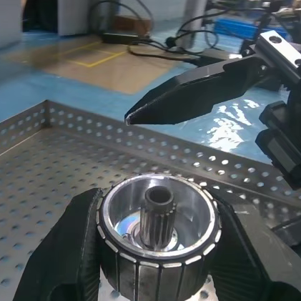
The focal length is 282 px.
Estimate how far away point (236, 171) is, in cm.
30.5
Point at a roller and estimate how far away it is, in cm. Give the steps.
Position in the image: (158, 240)
Opposite edges: (100, 239), (219, 239)
Size in the image = 219 - 100 = 119 px
Real size: about 3.2 cm
Distance = focal length * real size / size in the image = 282 * 3.2 / 119 = 7.6 cm
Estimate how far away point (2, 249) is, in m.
0.22
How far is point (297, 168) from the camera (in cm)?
13.6
